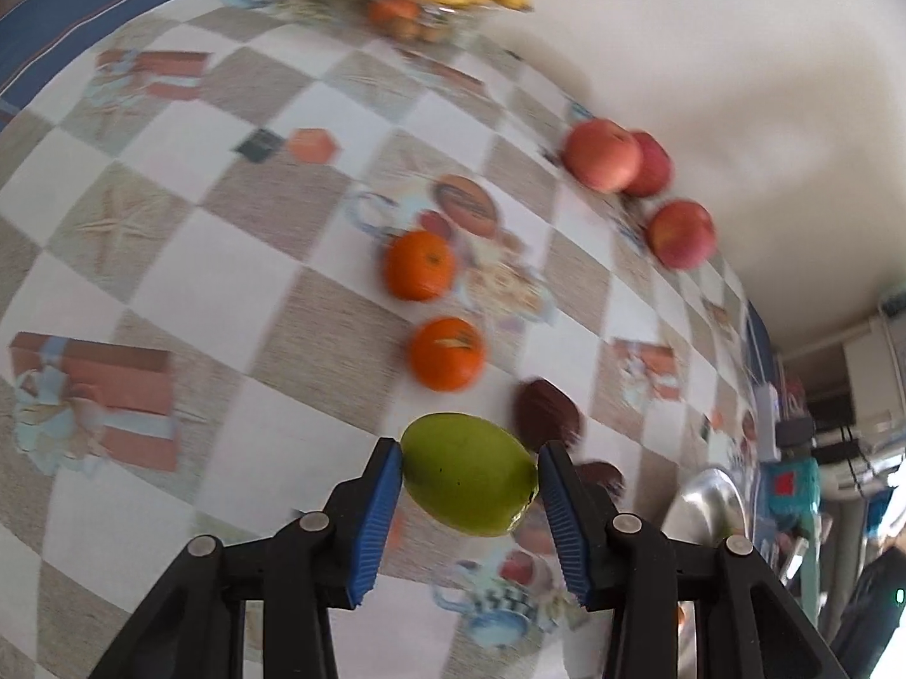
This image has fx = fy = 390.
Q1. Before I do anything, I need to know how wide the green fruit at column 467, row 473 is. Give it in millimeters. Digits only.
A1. 43

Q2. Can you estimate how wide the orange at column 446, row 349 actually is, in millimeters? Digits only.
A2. 35

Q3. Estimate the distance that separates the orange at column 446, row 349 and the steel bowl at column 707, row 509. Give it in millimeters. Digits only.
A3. 326

